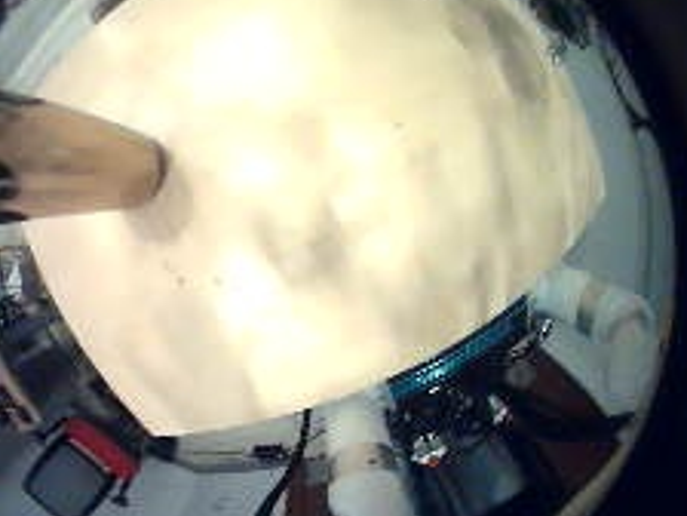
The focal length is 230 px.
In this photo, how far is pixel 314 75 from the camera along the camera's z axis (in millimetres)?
225

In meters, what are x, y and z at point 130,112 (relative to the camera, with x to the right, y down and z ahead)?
(-0.252, -0.200, 0.175)

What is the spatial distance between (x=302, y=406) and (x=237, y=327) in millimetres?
168

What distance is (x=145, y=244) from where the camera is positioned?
0.217 metres

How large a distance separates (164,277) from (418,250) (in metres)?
0.327

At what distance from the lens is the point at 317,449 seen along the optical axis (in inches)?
51.43

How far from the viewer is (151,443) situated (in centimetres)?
92.0

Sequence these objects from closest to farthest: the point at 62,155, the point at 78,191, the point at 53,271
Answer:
the point at 62,155
the point at 78,191
the point at 53,271

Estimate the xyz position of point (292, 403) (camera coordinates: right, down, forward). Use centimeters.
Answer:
(-6.2, 22.3, 31.0)

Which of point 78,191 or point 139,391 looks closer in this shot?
point 78,191

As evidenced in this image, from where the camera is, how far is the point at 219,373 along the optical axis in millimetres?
276

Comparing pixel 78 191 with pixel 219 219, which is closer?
pixel 78 191

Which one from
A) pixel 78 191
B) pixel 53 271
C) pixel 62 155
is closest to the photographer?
pixel 62 155

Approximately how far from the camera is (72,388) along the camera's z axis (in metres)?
0.710

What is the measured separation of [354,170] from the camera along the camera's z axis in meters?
0.257

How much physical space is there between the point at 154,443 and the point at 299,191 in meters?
1.946

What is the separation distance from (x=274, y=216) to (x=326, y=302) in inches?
4.78

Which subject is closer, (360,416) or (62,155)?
(62,155)

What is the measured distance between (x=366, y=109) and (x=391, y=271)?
0.628 ft

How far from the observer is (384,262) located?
288 mm

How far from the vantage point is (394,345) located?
0.318m

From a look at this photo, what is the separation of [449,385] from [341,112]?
1.687 feet

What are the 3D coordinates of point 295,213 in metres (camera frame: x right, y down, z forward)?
(-0.051, -0.050, 0.253)
